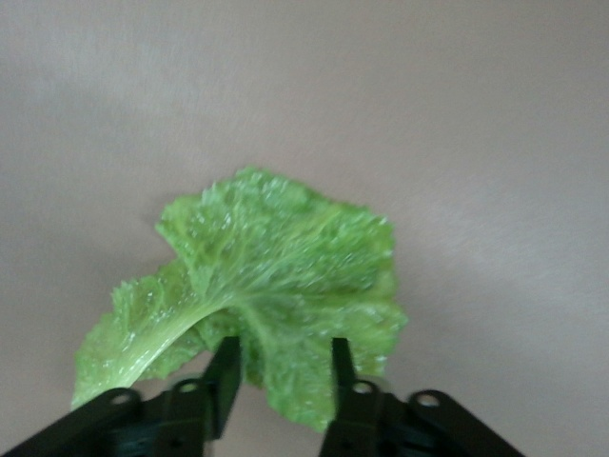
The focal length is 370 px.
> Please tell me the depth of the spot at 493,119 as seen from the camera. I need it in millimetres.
196 mm
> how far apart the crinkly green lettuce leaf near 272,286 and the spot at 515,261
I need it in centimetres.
13.7 cm
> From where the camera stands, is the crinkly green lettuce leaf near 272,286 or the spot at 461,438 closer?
The spot at 461,438
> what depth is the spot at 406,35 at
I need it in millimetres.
187 mm
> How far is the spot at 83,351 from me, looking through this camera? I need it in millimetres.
171 mm
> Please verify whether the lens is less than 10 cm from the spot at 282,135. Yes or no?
No
